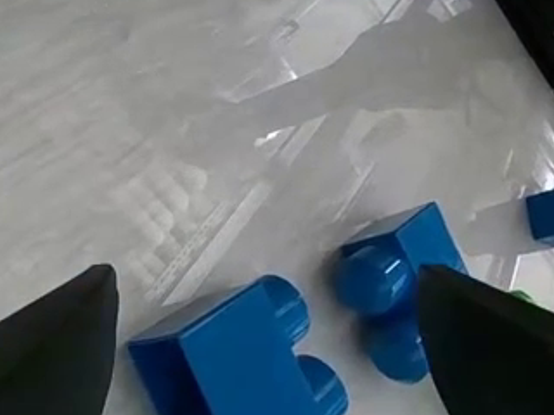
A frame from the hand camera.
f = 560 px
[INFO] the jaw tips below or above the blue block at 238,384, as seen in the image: above
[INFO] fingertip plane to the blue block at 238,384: 43 mm
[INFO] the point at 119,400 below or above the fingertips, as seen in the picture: below
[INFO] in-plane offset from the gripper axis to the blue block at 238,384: 2 mm to the left / 55 mm down
